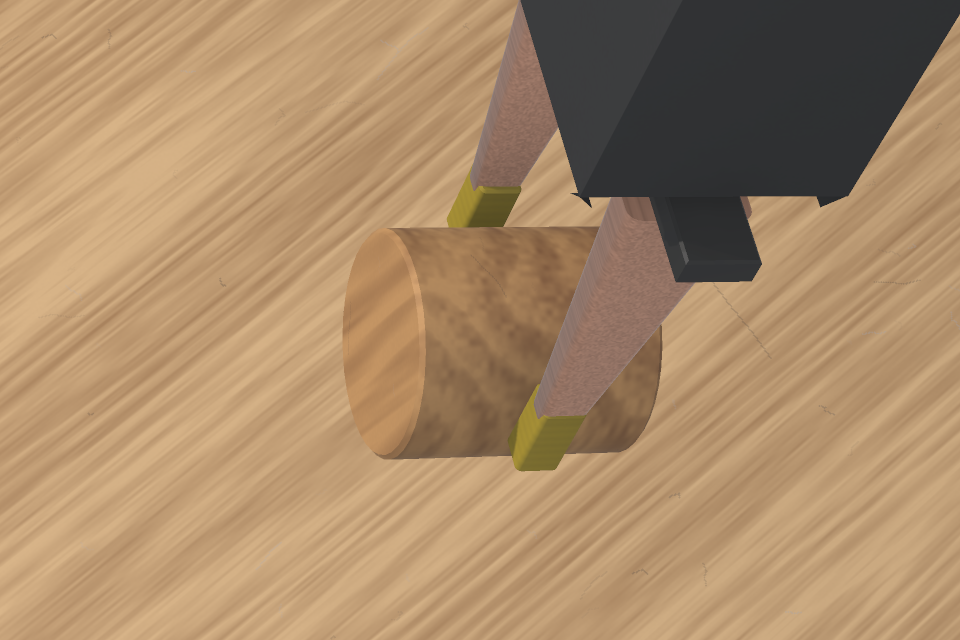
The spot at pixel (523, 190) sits 93 cm from the camera.
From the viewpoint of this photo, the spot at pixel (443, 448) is 69 cm away.
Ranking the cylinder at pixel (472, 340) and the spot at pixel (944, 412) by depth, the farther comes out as the spot at pixel (944, 412).
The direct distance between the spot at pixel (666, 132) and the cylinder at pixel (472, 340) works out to 9 cm.
